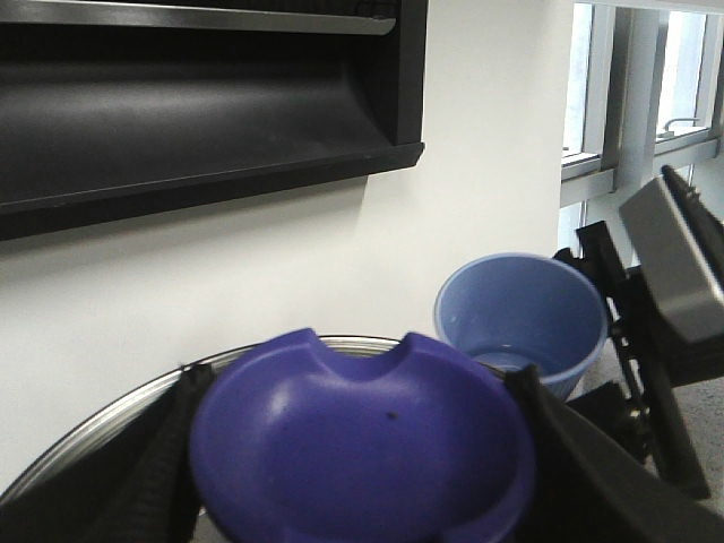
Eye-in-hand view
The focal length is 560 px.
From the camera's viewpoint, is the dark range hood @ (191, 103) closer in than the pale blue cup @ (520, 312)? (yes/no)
no
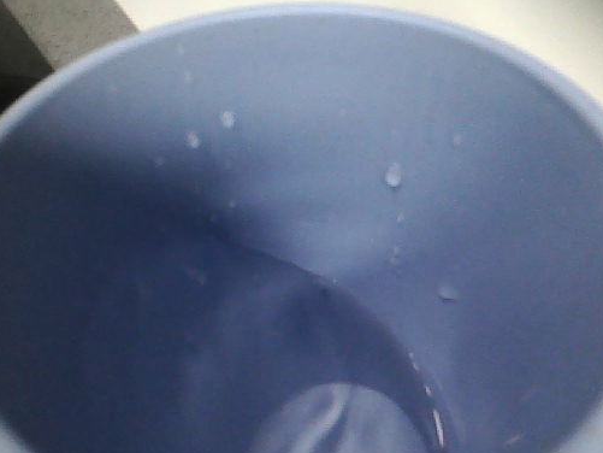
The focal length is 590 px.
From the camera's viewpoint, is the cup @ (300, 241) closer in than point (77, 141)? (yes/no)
no
